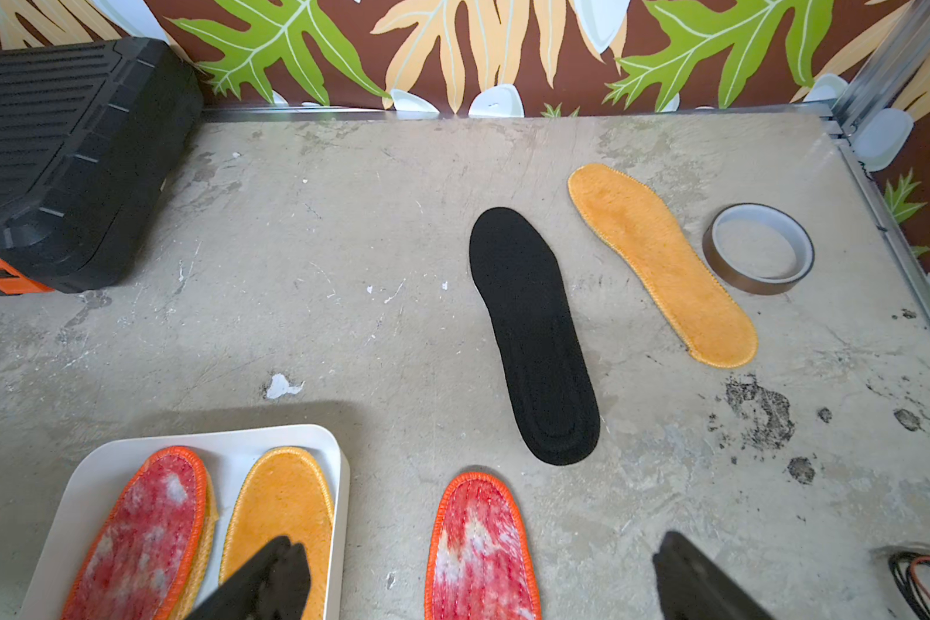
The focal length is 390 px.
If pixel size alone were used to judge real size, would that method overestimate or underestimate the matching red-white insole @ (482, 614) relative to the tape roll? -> overestimate
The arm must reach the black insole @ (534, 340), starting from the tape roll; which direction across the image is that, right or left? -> left
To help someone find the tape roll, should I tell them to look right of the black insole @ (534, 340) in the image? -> yes
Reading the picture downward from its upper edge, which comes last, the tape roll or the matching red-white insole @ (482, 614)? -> the matching red-white insole
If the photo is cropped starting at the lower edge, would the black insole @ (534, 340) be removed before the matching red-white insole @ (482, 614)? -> no
